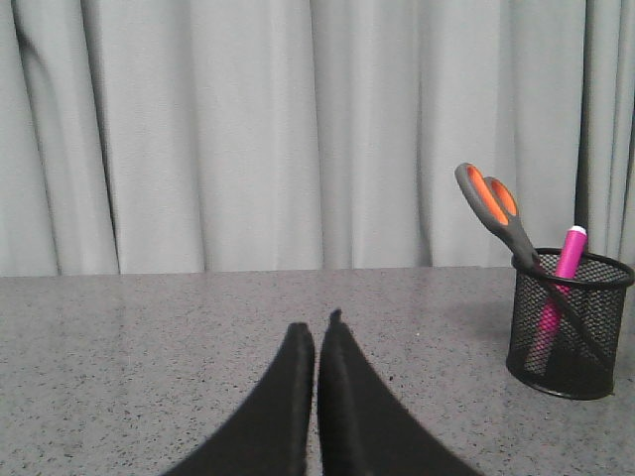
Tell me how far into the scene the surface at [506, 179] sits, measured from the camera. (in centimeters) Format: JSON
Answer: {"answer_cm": 67.2}
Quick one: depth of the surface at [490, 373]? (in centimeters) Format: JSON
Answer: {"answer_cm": 41.4}
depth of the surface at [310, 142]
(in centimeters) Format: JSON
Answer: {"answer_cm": 61.6}
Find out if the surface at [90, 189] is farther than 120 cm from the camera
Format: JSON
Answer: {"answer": false}
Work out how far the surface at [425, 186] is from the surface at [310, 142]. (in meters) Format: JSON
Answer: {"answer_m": 0.181}
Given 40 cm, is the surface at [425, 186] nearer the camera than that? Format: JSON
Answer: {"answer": false}
